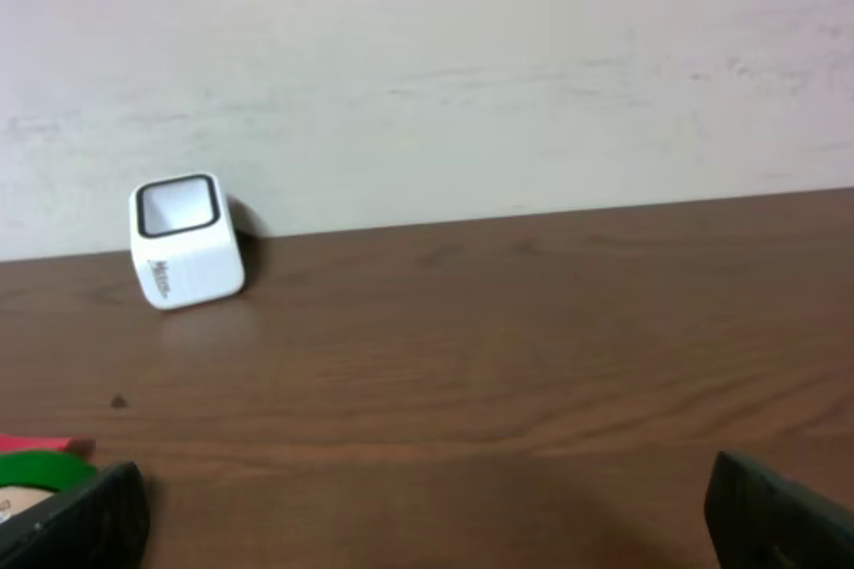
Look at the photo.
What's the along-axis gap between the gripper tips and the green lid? 4.9 inches
